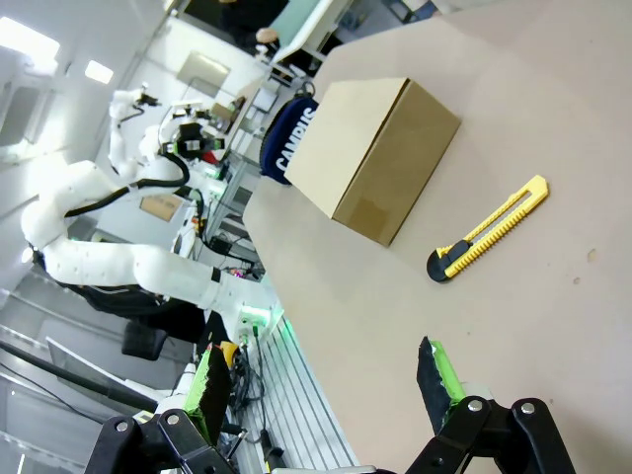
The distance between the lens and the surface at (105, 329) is three hundred seventy-four centimetres.
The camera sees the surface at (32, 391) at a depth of two hundred thirty-one centimetres.
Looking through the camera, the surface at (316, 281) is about fifty-six centimetres away.
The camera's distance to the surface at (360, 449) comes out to thirty-four centimetres.
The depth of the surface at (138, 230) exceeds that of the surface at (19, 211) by two hundred seventy-one centimetres.
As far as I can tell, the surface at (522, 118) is thirty-one centimetres from the camera.
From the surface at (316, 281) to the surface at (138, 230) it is five hundred seventy-seven centimetres.
